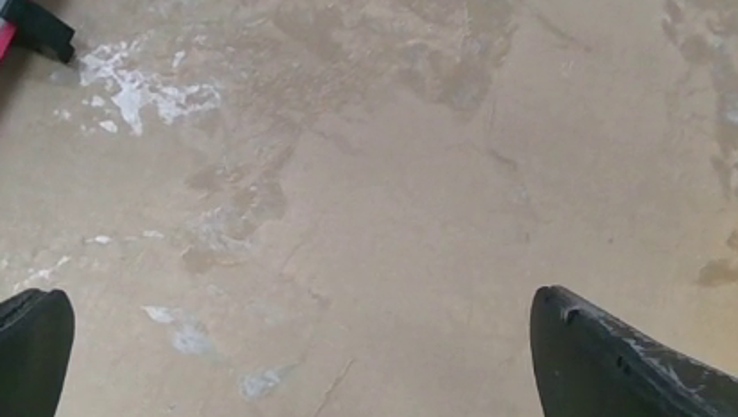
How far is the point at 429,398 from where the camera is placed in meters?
0.369

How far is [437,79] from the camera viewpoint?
393 millimetres

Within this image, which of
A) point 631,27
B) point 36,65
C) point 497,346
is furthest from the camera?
point 631,27

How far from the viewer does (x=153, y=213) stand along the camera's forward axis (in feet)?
1.153

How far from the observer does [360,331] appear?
36.6 centimetres

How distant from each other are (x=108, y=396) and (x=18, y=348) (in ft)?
0.761

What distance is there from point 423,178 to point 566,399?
0.260m

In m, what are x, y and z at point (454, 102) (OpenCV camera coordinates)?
(0.043, -0.054, 0.393)

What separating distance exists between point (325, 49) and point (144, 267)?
0.451 ft

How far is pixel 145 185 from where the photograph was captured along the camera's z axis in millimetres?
352

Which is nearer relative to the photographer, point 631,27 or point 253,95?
point 253,95

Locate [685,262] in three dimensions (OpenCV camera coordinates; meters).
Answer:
(0.165, 0.028, 0.410)

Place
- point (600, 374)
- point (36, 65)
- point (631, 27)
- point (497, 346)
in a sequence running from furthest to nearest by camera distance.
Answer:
1. point (631, 27)
2. point (497, 346)
3. point (36, 65)
4. point (600, 374)

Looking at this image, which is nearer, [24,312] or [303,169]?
[24,312]

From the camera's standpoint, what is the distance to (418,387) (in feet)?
1.209

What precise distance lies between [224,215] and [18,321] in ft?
0.785

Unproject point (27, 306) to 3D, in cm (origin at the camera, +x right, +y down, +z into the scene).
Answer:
(-5.7, 1.6, 12.6)

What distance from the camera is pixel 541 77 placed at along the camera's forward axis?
0.407 metres

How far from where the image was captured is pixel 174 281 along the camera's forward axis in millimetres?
349

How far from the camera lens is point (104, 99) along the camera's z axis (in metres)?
0.353

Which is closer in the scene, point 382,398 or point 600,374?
point 600,374

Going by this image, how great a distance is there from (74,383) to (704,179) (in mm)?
334

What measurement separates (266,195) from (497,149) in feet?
0.395
